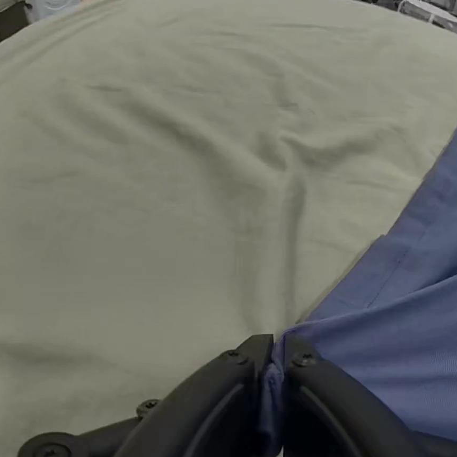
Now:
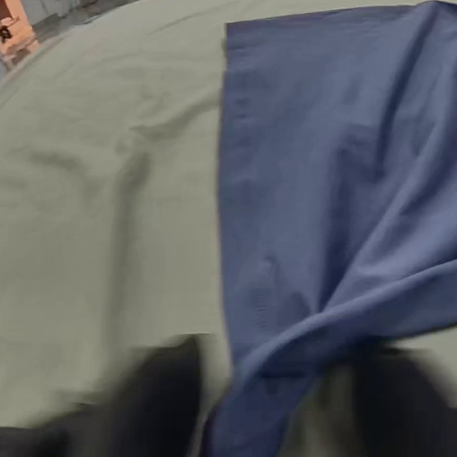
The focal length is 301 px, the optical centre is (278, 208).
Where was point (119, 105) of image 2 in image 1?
[252, 97]
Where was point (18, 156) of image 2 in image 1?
[109, 98]
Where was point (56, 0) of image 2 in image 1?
out of view
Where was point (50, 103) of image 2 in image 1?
[154, 52]
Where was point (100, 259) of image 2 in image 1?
[242, 288]
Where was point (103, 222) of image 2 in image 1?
[245, 241]
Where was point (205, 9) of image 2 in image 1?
[329, 25]
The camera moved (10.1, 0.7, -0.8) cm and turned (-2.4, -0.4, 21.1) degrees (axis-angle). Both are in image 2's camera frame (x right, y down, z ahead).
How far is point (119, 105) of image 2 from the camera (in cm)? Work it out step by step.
Same point in image 1: (252, 97)
Lens distortion: too large to triangulate
Depth ≈ 26.5 cm
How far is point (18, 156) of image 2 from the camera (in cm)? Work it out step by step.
Same point in image 1: (109, 98)
Lens distortion: too large to triangulate
Depth ≈ 24.5 cm
